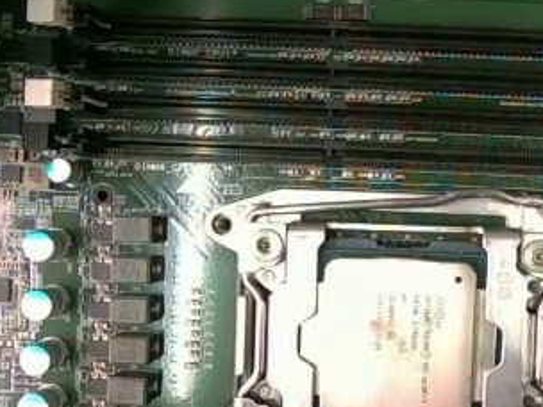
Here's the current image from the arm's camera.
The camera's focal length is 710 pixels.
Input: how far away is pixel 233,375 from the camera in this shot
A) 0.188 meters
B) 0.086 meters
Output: A
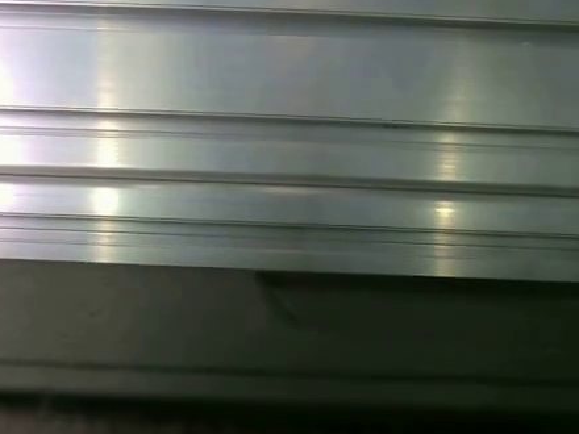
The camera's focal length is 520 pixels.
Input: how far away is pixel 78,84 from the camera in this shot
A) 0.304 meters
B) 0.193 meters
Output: B
